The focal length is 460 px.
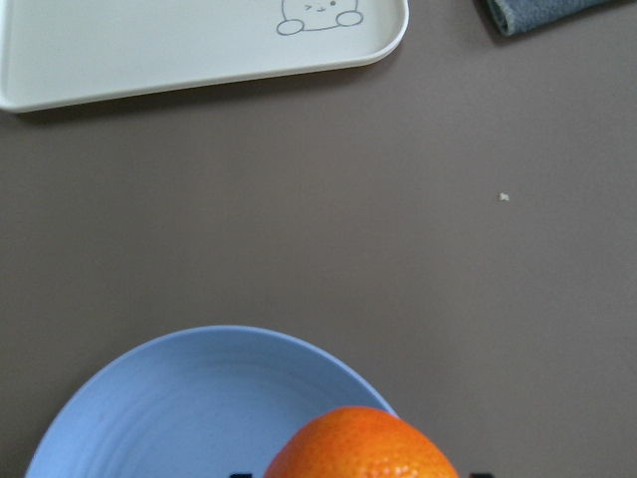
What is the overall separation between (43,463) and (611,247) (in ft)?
1.121

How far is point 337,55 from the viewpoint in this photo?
12.32 inches

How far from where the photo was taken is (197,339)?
0.257m

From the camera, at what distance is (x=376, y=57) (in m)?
0.299

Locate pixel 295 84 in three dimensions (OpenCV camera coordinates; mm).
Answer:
(-17, -105, 314)

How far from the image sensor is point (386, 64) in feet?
1.019

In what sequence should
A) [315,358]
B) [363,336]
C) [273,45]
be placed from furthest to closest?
[273,45], [363,336], [315,358]

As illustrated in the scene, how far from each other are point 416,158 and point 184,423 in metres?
0.214

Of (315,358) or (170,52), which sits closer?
(315,358)

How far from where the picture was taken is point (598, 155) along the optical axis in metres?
0.282

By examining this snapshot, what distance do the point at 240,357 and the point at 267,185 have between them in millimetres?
109

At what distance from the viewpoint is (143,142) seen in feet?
1.037

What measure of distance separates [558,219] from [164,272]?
9.68 inches

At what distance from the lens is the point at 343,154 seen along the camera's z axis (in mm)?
300

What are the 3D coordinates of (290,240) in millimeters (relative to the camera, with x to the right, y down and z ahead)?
(-19, 2, 291)

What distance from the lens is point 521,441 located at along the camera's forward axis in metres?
0.252

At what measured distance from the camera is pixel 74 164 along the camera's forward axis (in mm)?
318

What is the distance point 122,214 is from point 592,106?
0.311m

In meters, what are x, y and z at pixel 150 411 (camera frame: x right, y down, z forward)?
(-0.098, 0.101, 0.267)

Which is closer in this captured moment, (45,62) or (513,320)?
(513,320)

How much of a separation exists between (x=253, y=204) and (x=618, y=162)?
227mm

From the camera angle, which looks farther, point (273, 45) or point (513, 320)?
point (273, 45)

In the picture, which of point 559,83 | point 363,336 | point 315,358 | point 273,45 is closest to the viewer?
point 315,358
